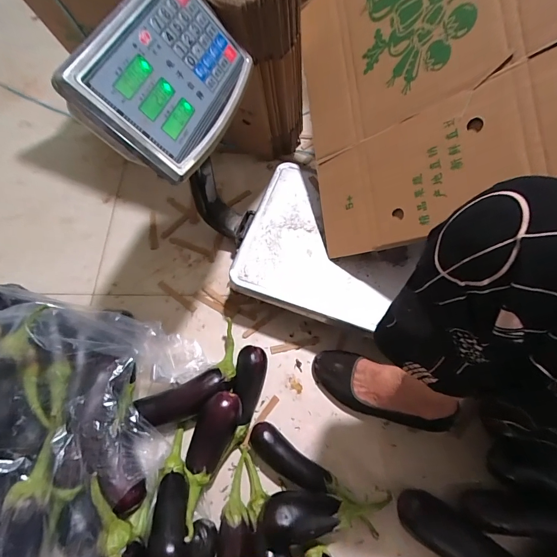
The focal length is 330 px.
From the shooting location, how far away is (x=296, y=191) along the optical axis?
64.6 cm

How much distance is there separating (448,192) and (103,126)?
0.427 m

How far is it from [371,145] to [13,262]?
720 mm

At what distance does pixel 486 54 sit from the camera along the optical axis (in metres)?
0.399

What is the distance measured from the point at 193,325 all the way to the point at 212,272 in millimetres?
114

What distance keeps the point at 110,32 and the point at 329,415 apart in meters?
0.614

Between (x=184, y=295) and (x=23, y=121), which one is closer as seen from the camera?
(x=184, y=295)

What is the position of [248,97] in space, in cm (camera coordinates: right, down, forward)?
(-5.4, -32.3, 58.5)

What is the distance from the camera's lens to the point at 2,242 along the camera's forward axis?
67.8 centimetres

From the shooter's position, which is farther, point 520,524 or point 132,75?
point 520,524

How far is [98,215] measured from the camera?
0.713 metres

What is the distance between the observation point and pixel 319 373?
582 millimetres

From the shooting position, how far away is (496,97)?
39.9 centimetres

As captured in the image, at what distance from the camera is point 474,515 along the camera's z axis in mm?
492

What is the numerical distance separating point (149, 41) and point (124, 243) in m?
0.414

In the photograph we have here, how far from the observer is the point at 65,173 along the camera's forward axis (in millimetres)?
762

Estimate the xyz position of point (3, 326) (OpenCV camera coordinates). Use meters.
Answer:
(-0.365, 0.064, 0.425)

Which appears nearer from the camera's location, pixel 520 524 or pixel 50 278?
pixel 520 524

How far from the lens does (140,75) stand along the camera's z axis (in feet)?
1.189

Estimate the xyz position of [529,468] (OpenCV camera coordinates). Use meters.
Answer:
(0.376, 0.285, 0.508)

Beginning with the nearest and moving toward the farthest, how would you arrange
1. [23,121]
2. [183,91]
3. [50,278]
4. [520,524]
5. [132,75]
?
[132,75] < [183,91] < [520,524] < [50,278] < [23,121]

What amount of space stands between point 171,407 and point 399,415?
0.369 m

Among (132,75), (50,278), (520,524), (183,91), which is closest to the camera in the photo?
(132,75)
